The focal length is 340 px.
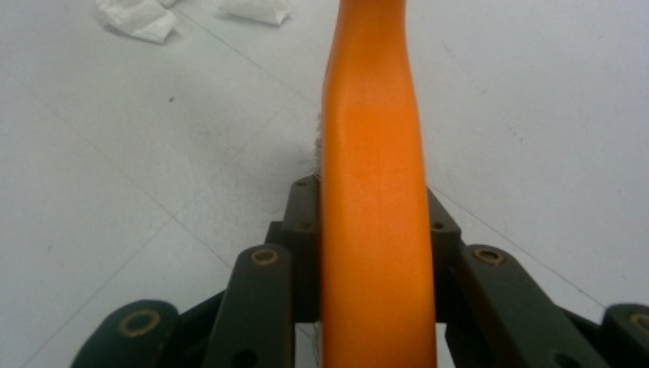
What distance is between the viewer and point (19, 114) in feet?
0.580

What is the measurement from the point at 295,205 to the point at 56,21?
214mm

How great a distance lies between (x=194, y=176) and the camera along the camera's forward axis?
0.169 meters

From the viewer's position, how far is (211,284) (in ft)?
0.495

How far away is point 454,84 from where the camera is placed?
0.639 ft

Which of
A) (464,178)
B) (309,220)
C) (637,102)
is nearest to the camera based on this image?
(309,220)

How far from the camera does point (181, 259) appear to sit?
0.154 m

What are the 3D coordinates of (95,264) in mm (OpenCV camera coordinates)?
(-102, 36, 151)

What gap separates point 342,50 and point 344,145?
2.8cm

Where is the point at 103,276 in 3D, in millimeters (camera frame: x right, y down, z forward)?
(-98, 41, 150)

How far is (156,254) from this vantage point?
0.154m

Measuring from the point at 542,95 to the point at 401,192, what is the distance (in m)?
0.170

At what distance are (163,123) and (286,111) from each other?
0.214 ft

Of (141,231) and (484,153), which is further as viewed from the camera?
(484,153)

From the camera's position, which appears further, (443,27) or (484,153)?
(443,27)

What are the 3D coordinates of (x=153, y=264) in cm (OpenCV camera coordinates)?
(-7.7, 3.6, 15.3)

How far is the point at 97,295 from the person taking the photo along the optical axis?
14.7 centimetres

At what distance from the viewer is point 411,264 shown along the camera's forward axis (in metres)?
0.070

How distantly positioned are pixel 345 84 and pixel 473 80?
0.143 meters

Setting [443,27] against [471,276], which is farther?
[443,27]

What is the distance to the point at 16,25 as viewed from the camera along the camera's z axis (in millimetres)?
198

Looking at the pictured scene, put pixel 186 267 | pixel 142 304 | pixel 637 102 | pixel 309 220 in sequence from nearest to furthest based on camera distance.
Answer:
pixel 142 304
pixel 309 220
pixel 186 267
pixel 637 102

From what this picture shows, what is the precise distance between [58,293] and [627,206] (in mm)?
274
